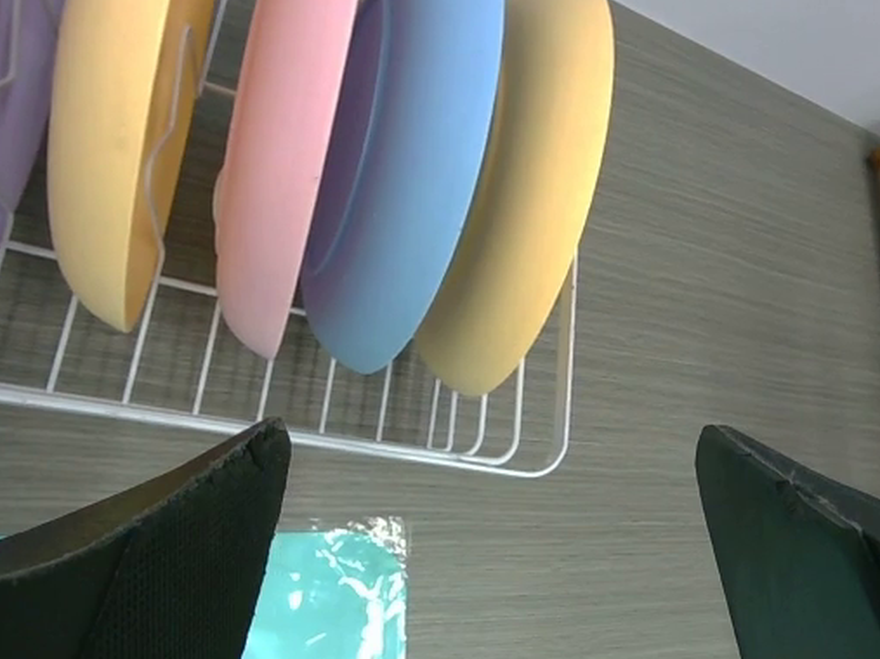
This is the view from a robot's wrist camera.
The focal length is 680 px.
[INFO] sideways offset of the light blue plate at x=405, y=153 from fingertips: Left 3.1 centimeters
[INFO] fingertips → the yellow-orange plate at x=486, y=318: 11.6 centimeters
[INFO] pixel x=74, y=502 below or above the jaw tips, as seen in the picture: Below
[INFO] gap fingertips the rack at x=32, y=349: 26.8 centimeters
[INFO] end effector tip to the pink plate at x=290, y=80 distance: 12.3 centimeters
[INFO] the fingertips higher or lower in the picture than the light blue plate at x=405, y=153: Lower
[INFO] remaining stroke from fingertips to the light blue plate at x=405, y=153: 10.7 centimeters
